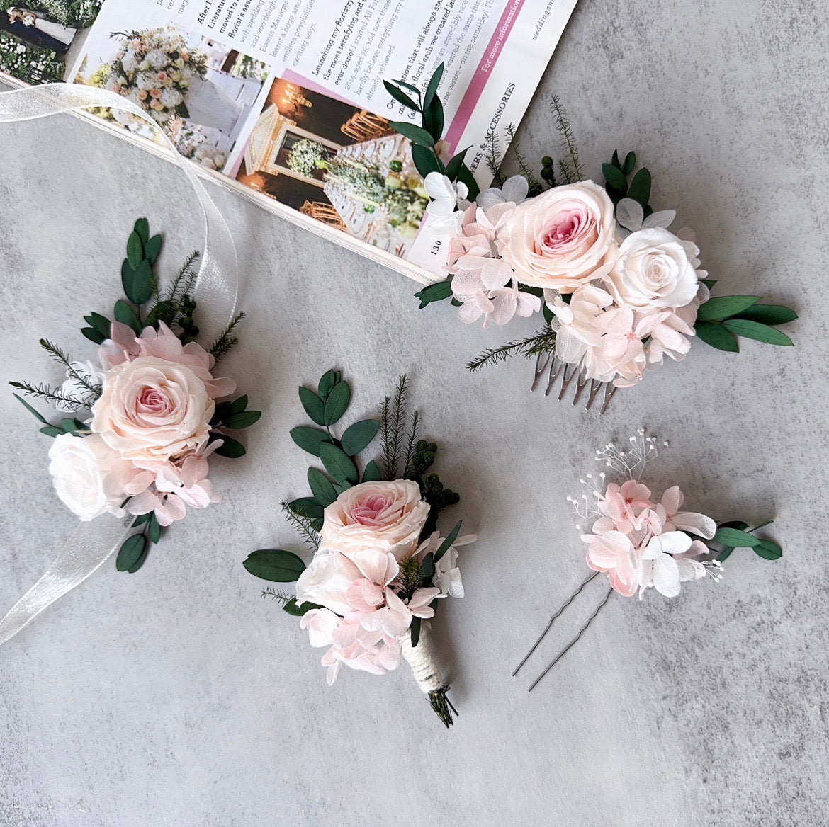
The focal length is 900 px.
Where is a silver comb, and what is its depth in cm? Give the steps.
Position in the image: (567, 380)
Edges: (536, 364), (611, 398)
Size in pixels = √((611 − 536)² + (398 − 364)²) = 82 px
Actual size ≈ 3.9 cm
Distance from the camera = focal length × actual size / size in pixels = 900 × 3.9 / 82 = 42.8 cm
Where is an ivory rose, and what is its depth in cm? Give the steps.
Position in the image: (560, 237)
Edges: (506, 261), (613, 214)
Size in pixels = √((613 − 506)² + (261 − 214)²) = 117 px
Actual size ≈ 4.6 cm
Distance from the camera = focal length × actual size / size in pixels = 900 × 4.6 / 117 = 35.4 cm
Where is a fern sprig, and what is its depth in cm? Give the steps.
Position in the image: (516, 350)
Edges: (467, 365), (555, 336)
Size in pixels = √((555 − 467)² + (365 − 336)²) = 93 px
Actual size ≈ 4.3 cm
Distance from the camera = focal length × actual size / size in pixels = 900 × 4.3 / 93 = 41.6 cm
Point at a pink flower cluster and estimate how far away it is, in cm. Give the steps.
Position in the image: (647, 539)
Edges: (594, 523), (708, 554)
Size in pixels = √((708 − 594)² + (554 − 523)²) = 118 px
Actual size ≈ 5.2 cm
Distance from the camera = focal length × actual size / size in pixels = 900 × 5.2 / 118 = 39.7 cm
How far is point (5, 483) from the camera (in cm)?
44.3
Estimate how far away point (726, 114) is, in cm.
40.9
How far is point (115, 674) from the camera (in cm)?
44.5
